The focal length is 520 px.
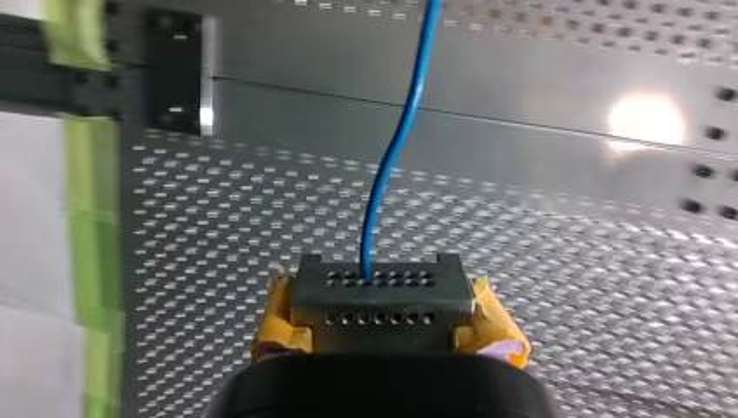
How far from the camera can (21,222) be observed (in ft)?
1.672

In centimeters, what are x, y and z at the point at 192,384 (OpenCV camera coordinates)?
(-18.5, 16.5, 54.2)

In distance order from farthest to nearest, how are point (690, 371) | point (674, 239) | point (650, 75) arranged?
1. point (690, 371)
2. point (674, 239)
3. point (650, 75)

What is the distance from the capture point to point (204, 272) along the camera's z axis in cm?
50.3

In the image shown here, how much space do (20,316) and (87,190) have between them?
0.552 ft

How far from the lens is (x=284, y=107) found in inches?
17.66

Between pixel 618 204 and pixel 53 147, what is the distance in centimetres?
50.4

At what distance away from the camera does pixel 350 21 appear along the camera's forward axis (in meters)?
0.423

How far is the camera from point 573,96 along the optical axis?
1.379 ft

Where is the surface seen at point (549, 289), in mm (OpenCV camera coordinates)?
(159, 59, 469)

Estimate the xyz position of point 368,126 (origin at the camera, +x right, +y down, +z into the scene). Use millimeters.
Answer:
(-3, -83, 446)

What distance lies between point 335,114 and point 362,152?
0.131 ft

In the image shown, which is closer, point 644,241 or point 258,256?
point 644,241

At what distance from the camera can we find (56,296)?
1.741 feet

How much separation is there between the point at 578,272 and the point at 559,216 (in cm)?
5.4

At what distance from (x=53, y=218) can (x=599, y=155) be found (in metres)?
0.500

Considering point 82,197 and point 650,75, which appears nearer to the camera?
point 650,75

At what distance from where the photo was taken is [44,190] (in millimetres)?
497

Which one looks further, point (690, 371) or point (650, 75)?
point (690, 371)

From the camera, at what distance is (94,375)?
1.816ft

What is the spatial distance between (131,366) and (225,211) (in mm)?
205

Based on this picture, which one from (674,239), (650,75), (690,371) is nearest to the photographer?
(650,75)

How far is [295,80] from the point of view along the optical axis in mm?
441
